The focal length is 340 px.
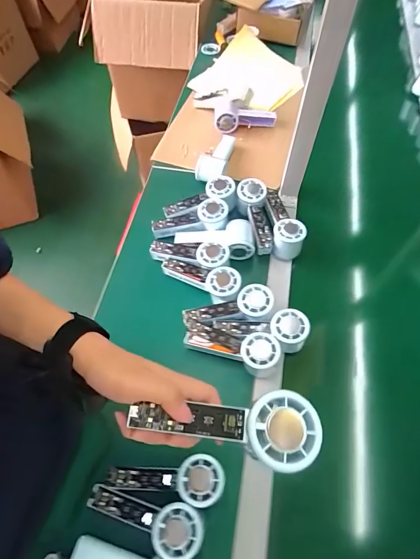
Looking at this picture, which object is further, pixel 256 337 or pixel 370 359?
pixel 370 359

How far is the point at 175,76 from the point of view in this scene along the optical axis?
109.9 cm

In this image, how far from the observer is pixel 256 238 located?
0.641 metres

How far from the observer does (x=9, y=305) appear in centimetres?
32.2

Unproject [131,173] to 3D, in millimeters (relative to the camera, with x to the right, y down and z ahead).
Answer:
(-402, -539, 1726)

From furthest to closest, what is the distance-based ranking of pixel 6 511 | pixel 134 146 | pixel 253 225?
pixel 134 146, pixel 253 225, pixel 6 511

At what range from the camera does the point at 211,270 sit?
57.8 cm

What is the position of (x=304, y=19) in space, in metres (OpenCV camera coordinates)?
(0.266, -0.734, 0.955)

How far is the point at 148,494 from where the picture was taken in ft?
1.496

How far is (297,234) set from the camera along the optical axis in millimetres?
611

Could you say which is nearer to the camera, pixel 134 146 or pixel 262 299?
pixel 262 299

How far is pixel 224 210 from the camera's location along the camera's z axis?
2.103 feet

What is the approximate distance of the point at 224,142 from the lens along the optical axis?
2.611 feet

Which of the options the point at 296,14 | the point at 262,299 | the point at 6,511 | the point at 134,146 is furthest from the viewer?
the point at 134,146

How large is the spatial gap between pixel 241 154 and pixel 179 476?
672 millimetres

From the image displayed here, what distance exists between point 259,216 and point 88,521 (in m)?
0.545

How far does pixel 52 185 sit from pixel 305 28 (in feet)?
4.795

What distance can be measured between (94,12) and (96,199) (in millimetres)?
921

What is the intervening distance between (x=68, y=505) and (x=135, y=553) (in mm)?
104

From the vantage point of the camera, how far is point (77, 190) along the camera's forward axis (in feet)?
6.054

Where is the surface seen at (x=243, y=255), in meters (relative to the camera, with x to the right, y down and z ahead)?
(0.063, -0.045, 0.631)

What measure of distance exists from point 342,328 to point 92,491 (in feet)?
3.162
